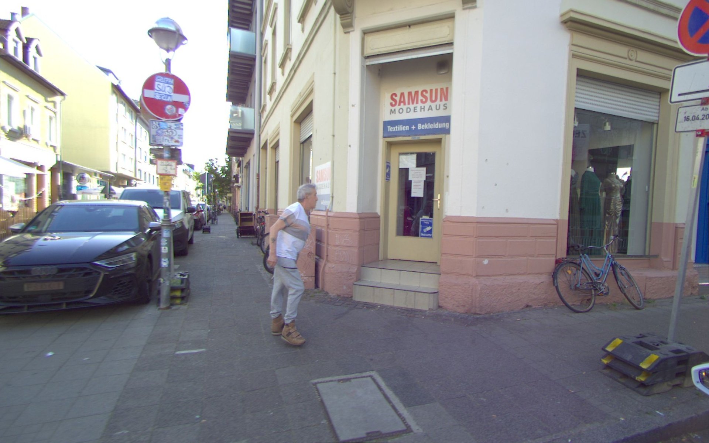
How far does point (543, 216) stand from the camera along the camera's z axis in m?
5.29

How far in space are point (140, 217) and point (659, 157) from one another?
324 inches

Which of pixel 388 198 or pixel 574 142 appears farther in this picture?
pixel 574 142

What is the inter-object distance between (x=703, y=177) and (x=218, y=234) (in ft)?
49.7

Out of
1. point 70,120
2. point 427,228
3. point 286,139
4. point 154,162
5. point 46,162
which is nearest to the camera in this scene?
point 154,162

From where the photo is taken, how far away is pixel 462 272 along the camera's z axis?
487cm

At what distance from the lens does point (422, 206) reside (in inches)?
446

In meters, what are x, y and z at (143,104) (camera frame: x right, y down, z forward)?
(-2.68, -1.44, 4.56)

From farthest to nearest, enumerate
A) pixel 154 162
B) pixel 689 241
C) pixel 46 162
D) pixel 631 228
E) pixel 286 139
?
pixel 46 162, pixel 286 139, pixel 689 241, pixel 631 228, pixel 154 162

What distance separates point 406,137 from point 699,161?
19.5 ft

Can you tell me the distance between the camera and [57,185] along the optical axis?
79.8 feet

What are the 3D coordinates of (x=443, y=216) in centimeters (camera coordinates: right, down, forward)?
(118, -11, 497)

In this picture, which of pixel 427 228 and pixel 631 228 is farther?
pixel 631 228

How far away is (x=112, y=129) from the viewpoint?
36919 millimetres

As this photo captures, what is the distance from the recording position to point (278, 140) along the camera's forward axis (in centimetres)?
1081

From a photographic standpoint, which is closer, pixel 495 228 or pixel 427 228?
pixel 495 228

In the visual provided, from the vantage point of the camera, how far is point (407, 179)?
6276 millimetres

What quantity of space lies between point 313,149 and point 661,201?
624cm

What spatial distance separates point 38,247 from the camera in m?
4.06

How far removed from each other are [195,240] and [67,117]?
1273 inches

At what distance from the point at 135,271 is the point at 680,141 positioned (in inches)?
349

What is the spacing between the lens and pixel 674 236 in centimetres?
638

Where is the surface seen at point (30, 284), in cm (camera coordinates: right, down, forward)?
(-361, 64, 402)
